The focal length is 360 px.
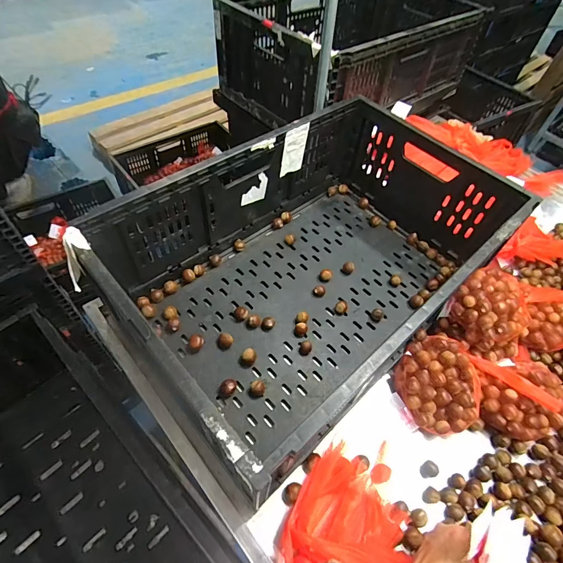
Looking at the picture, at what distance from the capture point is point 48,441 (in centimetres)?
74.1

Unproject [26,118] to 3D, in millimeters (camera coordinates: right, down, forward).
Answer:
(-1094, -703, 1567)

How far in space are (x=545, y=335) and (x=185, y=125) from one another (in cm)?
256.4

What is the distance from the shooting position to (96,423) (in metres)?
0.756

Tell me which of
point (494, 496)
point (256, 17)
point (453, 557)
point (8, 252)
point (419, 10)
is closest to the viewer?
point (453, 557)

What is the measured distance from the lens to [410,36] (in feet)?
2.478

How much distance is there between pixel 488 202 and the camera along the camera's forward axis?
0.614 metres

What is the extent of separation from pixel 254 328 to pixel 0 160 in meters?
1.524

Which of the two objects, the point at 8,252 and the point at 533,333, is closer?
the point at 533,333

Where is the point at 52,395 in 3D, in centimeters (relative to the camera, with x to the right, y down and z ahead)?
(-47.8, 23.9, 77.5)

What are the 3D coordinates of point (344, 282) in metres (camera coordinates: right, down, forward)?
(0.125, 0.002, 0.703)

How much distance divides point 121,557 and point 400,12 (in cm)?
151.0

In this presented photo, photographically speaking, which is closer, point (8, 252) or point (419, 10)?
point (8, 252)

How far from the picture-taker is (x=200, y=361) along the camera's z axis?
0.592 m

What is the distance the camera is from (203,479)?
485 millimetres

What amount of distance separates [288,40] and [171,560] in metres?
1.001

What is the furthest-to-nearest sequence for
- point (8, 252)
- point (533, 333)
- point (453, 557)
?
point (8, 252)
point (533, 333)
point (453, 557)

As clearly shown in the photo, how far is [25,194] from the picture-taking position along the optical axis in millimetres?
1668

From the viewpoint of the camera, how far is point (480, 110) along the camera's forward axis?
5.247ft

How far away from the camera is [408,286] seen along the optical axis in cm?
69.8

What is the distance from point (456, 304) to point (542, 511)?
299 mm

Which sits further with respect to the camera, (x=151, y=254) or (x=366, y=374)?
(x=151, y=254)

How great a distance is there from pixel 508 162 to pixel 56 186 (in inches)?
80.20
